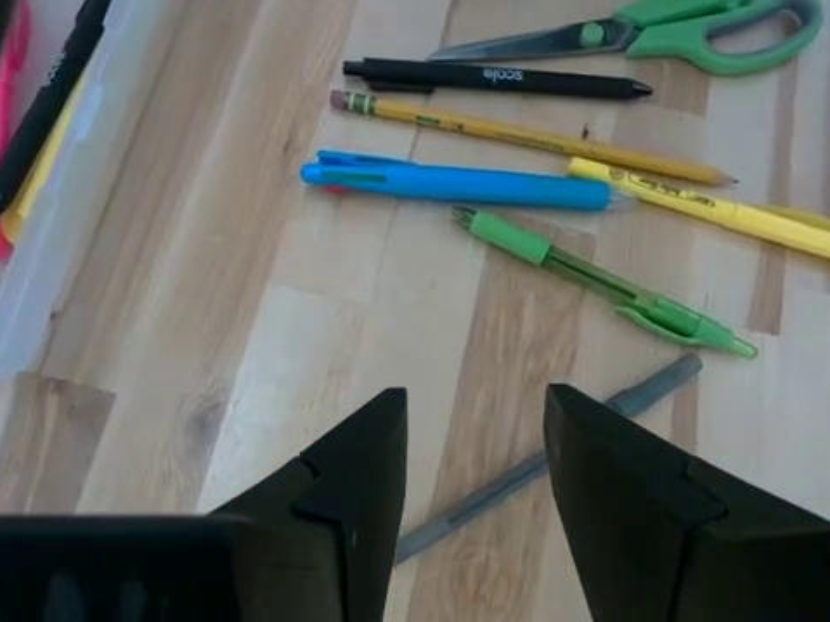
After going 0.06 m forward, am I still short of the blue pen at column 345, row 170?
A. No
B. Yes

B.

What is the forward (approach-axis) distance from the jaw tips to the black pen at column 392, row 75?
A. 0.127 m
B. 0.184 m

B.

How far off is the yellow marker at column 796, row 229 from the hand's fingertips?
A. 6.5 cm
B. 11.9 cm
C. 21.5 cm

C.

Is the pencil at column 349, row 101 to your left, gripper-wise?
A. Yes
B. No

A.

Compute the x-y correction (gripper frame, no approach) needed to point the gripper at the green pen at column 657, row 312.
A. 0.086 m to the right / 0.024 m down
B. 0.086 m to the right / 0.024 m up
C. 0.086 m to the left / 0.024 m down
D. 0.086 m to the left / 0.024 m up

A.

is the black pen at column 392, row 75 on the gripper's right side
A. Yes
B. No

B.

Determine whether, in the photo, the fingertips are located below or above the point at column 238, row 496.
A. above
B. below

A.

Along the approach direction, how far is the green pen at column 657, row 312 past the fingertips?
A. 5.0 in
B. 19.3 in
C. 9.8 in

A.

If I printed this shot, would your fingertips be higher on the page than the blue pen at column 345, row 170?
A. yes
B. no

B.

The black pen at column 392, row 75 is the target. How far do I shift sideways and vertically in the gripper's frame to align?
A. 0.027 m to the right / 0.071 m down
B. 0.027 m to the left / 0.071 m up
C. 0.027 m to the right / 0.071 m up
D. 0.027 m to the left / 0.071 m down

B.

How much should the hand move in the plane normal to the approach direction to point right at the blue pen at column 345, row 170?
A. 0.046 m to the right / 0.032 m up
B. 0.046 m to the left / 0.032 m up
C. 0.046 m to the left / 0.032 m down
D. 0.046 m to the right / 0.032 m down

B.

